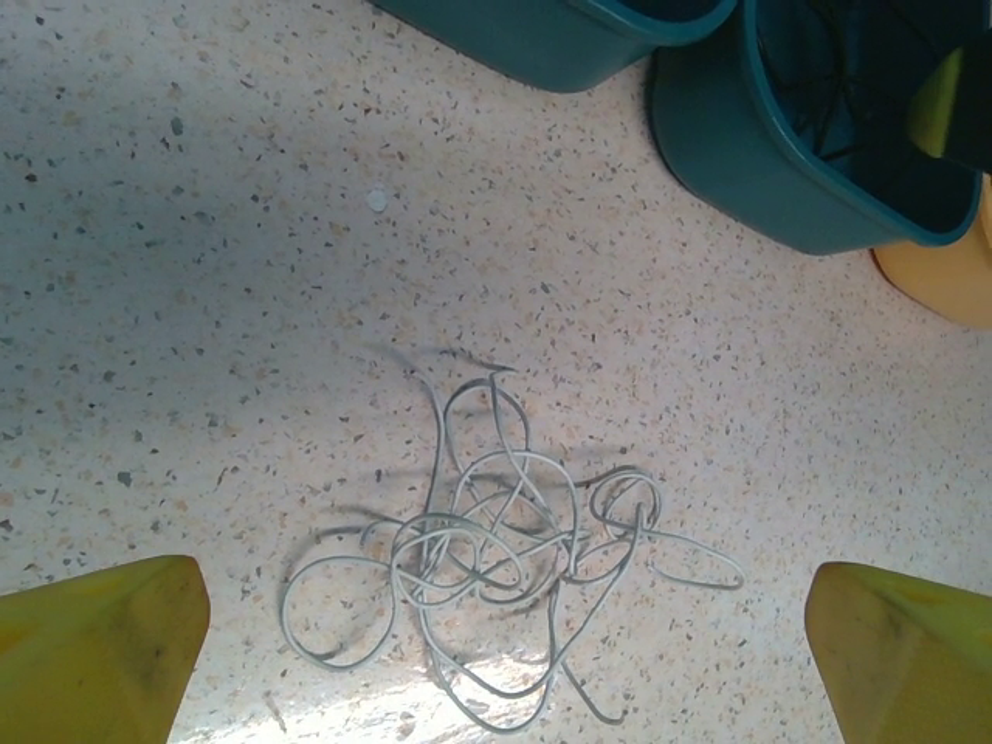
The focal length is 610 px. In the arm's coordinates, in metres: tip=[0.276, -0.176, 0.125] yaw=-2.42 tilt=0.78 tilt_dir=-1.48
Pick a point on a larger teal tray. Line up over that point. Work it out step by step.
Larger teal tray: at (529, 30)
Going straight down, the gripper lands at: (325, 520)
Gap right in the image ≈ 0.049 m
Gap up in the image ≈ 0.160 m
Image right, in the arm's axes = (cos(yaw), sin(yaw)) = (cos(-2.42), sin(-2.42)) = (-0.751, -0.661)
Image up, in the arm's axes = (-sin(yaw), cos(yaw)) = (0.661, -0.751)
Move = gap right × image right + gap up × image up = 0.049 × (-0.751, -0.661) + 0.160 × (0.661, -0.751) = (0.069, -0.153) m
New position = tip + move = (0.276, -0.176) + (0.069, -0.153) = (0.345, -0.329) m
Length of the move = √(0.069² + (-0.153)²) = 0.168 m
Lined up to begin with (within 0.02 m)? 0.168 ≥ 0.02, so no
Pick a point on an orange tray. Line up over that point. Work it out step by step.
Orange tray: at (946, 278)
Going straight down, the gripper lands at: (325, 520)
Gap right in the image ≈ 0.313 m
Gap up in the image ≈ 0.116 m
Image right, in the arm's axes = (cos(yaw), sin(yaw)) = (cos(-2.42), sin(-2.42)) = (-0.751, -0.661)
Image up, in the arm's axes = (-sin(yaw), cos(yaw)) = (0.661, -0.751)
Move = gap right × image right + gap up × image up = 0.313 × (-0.751, -0.661) + 0.116 × (0.661, -0.751) = (-0.158, -0.294) m
New position = tip + move = (0.276, -0.176) + (-0.158, -0.294) = (0.118, -0.470) m
Length of the move = √((-0.158)² + (-0.294)²) = 0.334 m
Lined up to begin with (within 0.02 m)? 0.334 ≥ 0.02, so no
